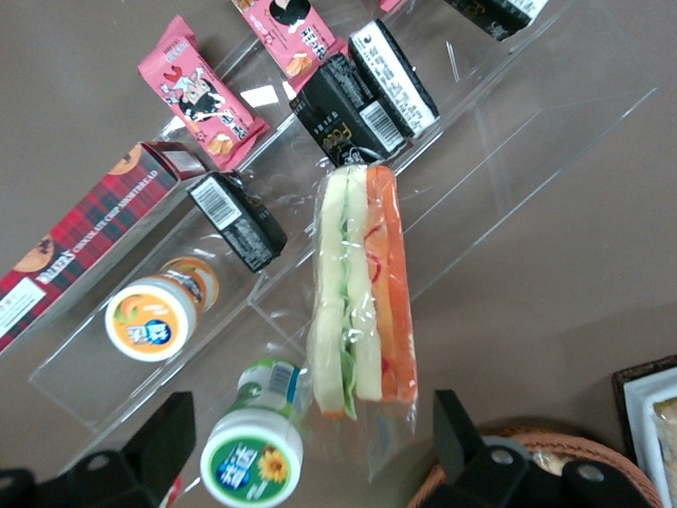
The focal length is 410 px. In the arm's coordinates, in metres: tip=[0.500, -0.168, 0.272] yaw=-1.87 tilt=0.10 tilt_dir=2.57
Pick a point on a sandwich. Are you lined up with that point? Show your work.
Sandwich: at (360, 290)
Spot straight below the gripper: (325, 347)
Gap right in the picture ≈ 0.017 m
Gap up in the picture ≈ 0.021 m
Picture right, in the arm's axes = (cos(yaw), sin(yaw)) = (cos(-1.87), sin(-1.87)) = (-0.295, -0.956)
Picture up, in the arm's axes = (-sin(yaw), cos(yaw)) = (0.956, -0.295)
Move = gap right * picture right + gap up * picture up = 0.017 * (-0.295, -0.956) + 0.021 * (0.956, -0.295) = (0.015, -0.022) m
New position = tip + move = (0.500, -0.168) + (0.015, -0.022) = (0.515, -0.190) m
Length of the move = sqrt(0.015^2 + (-0.022)^2) = 0.027 m
Lined up (within 0.02 m)? 0.027 >= 0.02, so no
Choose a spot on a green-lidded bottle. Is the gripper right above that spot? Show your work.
Green-lidded bottle: at (255, 455)
Spot straight below the gripper: (325, 347)
Gap right in the picture ≈ -0.040 m
Gap up in the picture ≈ -0.067 m
Picture right, in the arm's axes = (cos(yaw), sin(yaw)) = (cos(-1.87), sin(-1.87)) = (-0.295, -0.956)
Picture up, in the arm's axes = (-sin(yaw), cos(yaw)) = (0.956, -0.295)
Move = gap right * picture right + gap up * picture up = -0.040 * (-0.295, -0.956) + (-0.067) * (0.956, -0.295) = (-0.052, 0.058) m
New position = tip + move = (0.500, -0.168) + (-0.052, 0.058) = (0.448, -0.110) m
Length of the move = sqrt((-0.052)^2 + 0.058^2) = 0.078 m
Lined up (within 0.02 m)? 0.078 >= 0.02, so no
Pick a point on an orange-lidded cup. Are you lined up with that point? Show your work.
Orange-lidded cup: at (150, 318)
Spot straight below the gripper: (325, 347)
Gap right in the picture ≈ -0.119 m
Gap up in the picture ≈ -0.011 m (measured in the arm's xy plane; from this camera angle, the point appears above the landing spot)
Picture right, in the arm's axes = (cos(yaw), sin(yaw)) = (cos(-1.87), sin(-1.87)) = (-0.295, -0.956)
Picture up, in the arm's axes = (-sin(yaw), cos(yaw)) = (0.956, -0.295)
Move = gap right * picture right + gap up * picture up = -0.119 * (-0.295, -0.956) + (-0.011) * (0.956, -0.295) = (0.025, 0.117) m
New position = tip + move = (0.500, -0.168) + (0.025, 0.117) = (0.525, -0.051) m
Length of the move = sqrt(0.025^2 + 0.117^2) = 0.120 m
Lined up (within 0.02 m)? 0.120 >= 0.02, so no
